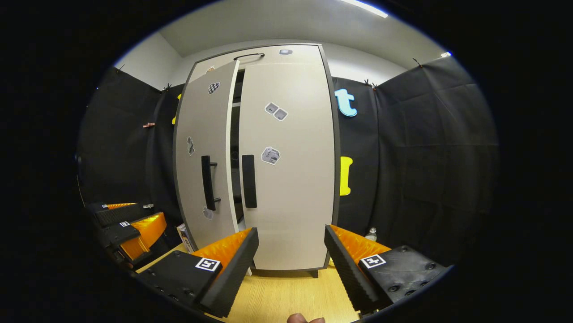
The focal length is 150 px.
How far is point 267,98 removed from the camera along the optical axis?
1.147 feet

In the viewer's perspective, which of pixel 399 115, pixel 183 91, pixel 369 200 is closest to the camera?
pixel 183 91

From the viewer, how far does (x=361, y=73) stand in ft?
3.393

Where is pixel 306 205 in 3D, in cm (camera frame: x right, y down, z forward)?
(5.2, 12.4, 37.0)

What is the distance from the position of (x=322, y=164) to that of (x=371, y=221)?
1155 millimetres

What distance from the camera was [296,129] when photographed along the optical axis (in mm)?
353

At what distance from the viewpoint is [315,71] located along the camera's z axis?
1.172 feet

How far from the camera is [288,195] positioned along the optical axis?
0.362 metres

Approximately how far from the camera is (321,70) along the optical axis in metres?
0.359

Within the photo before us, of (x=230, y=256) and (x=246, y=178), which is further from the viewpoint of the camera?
(x=246, y=178)

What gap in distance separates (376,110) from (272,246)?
1351mm

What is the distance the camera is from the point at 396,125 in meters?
0.809

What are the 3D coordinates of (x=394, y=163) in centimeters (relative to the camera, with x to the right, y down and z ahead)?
(80.5, -1.2, 87.3)

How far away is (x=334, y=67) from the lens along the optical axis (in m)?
1.016

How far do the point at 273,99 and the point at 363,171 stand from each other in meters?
0.989

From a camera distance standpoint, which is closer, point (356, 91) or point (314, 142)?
point (314, 142)

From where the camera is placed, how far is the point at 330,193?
14.75 inches

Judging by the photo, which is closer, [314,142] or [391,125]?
[314,142]

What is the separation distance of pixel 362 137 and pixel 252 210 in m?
1.040

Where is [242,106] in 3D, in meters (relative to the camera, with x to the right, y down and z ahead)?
(-0.123, -0.181, 0.354)

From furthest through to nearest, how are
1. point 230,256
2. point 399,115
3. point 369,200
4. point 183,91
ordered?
1. point 369,200
2. point 399,115
3. point 183,91
4. point 230,256

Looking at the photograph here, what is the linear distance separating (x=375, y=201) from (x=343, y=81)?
123.3 centimetres

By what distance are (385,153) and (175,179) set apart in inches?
52.03
